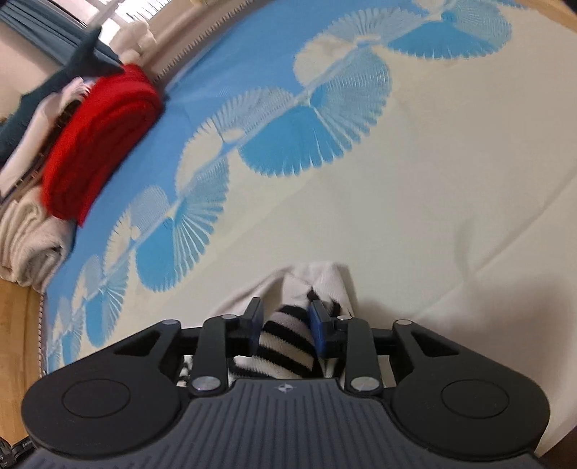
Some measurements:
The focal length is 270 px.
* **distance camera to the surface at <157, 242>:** 0.453 metres
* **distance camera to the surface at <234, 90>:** 0.511 metres
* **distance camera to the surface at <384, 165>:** 0.264 metres
